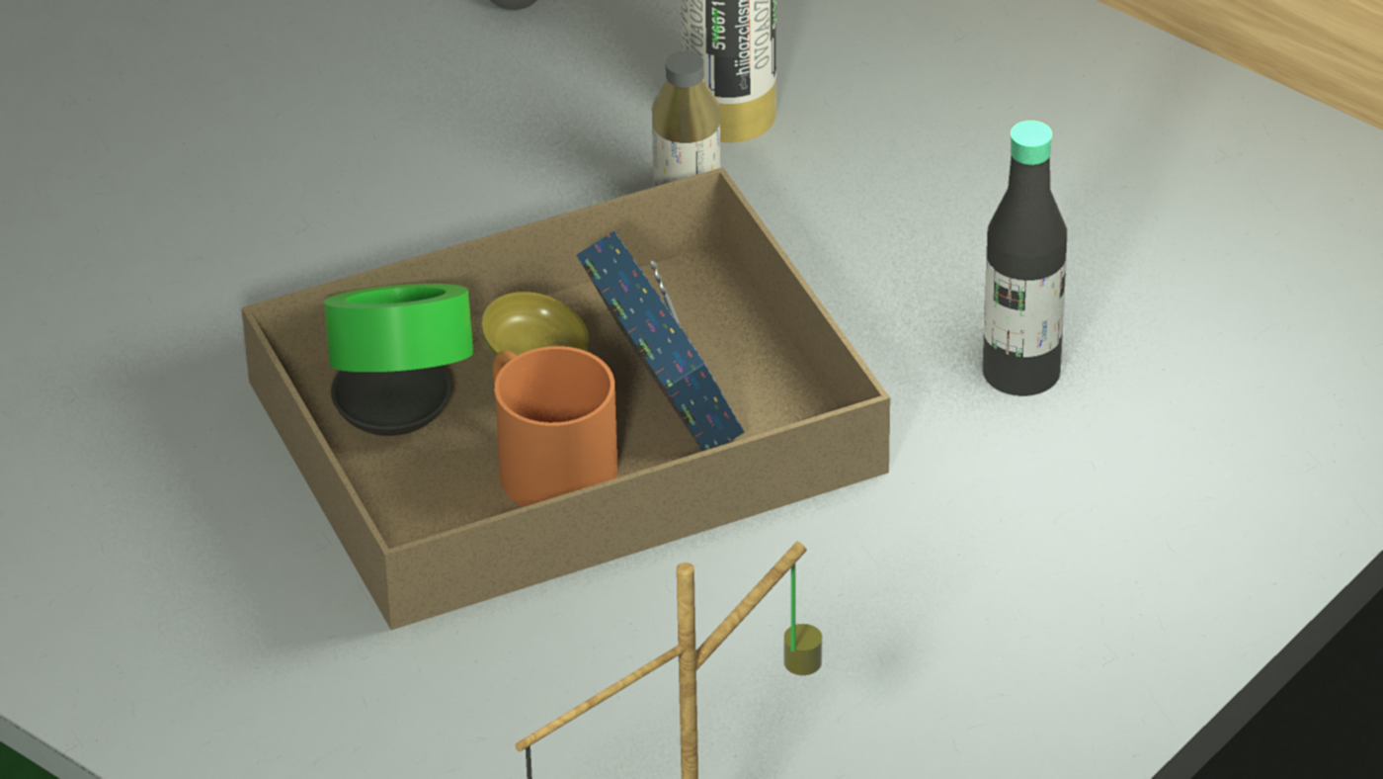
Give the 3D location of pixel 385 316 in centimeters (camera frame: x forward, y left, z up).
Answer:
(351.7, 22.7, 5.4)

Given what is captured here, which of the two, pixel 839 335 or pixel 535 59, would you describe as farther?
pixel 535 59

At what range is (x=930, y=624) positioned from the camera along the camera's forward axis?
3430mm

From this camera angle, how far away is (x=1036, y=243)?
3.519m

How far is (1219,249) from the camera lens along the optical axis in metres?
3.741

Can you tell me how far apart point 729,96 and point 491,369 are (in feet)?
1.108

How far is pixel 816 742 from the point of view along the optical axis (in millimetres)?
3342

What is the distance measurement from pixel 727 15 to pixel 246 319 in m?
0.475

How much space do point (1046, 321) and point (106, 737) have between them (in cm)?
77.3

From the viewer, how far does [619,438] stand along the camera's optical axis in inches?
140.96

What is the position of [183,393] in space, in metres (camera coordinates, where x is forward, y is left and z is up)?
(3.631, 0.389, -0.003)

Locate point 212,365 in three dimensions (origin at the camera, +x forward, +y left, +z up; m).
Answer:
(3.655, 0.369, 0.019)

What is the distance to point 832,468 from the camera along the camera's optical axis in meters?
3.522

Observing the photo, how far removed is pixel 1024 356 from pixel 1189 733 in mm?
375

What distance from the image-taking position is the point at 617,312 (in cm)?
356.3

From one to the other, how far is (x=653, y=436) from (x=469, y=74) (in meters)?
0.479

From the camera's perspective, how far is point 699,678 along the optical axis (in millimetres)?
3391

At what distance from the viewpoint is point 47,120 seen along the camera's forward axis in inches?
153.05

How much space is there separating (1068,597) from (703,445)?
305 mm

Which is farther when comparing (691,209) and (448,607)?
(691,209)
